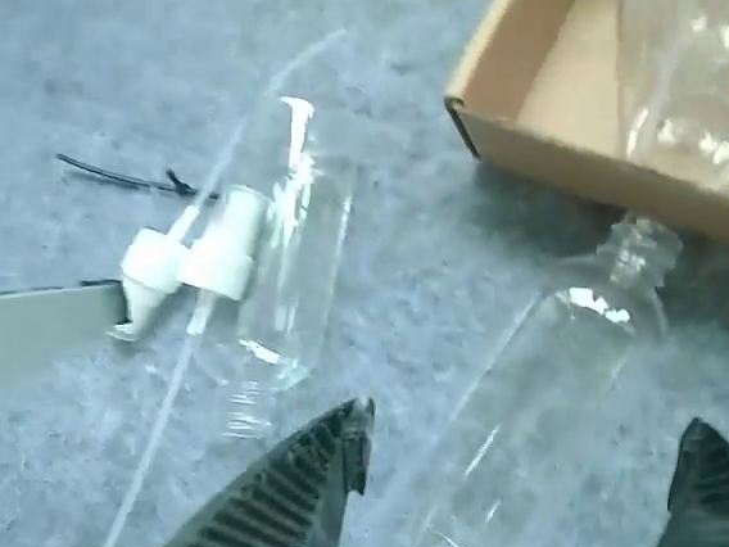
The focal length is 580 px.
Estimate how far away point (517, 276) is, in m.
0.19
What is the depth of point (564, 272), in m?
0.18
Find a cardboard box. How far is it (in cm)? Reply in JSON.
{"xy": [531, 104], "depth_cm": 19.8}
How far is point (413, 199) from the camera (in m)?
0.21
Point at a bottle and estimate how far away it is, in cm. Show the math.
Position in the image: (463, 518)
Edges: (487, 372), (596, 444)
Size in the image = √((596 − 487)² + (444 − 372)²) = 131 px
Real size ≈ 3.9 cm
Distance = focal length × real size ÷ size in the image = 580 × 3.9 ÷ 131 = 17.3 cm
